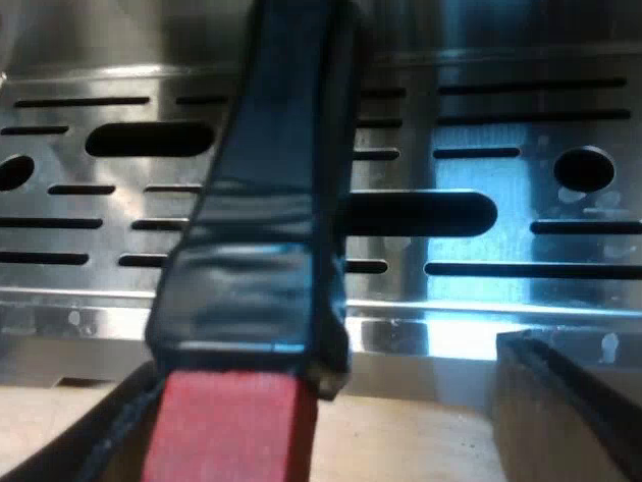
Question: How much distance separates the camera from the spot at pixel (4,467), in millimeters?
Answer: The distance between the lens and the spot at pixel (4,467) is 254 mm.

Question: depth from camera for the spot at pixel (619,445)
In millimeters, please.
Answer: The spot at pixel (619,445) has a depth from the camera of 74 mm.

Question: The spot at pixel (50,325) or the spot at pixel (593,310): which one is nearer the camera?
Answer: The nearer to the camera, of the spot at pixel (50,325) and the spot at pixel (593,310), is the spot at pixel (593,310).

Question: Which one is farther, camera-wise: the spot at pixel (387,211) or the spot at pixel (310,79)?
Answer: Comparing the spot at pixel (310,79) and the spot at pixel (387,211), the more distant object is the spot at pixel (387,211).

